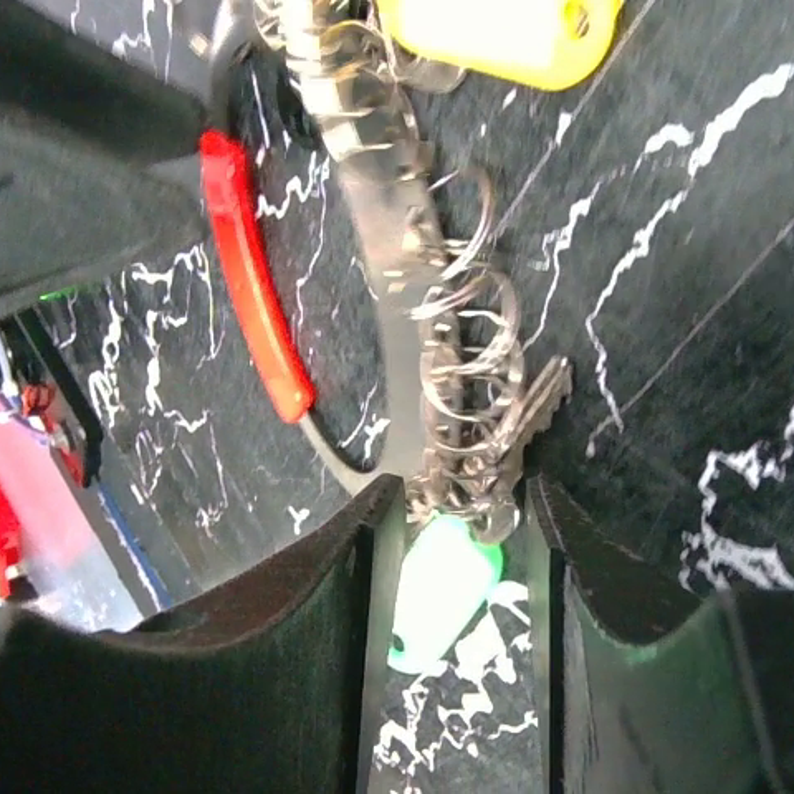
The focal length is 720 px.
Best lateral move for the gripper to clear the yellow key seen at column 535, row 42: left.
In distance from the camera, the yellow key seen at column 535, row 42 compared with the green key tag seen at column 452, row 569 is closer.
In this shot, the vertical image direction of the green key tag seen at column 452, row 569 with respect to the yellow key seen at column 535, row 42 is down.
